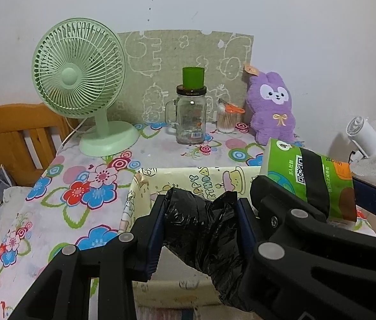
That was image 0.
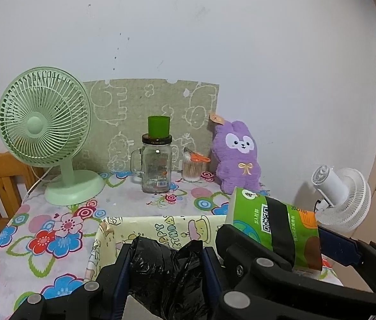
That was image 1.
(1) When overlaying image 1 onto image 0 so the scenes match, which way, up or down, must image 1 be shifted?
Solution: Up.
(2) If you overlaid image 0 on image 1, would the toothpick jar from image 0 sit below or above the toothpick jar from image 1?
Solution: Above.
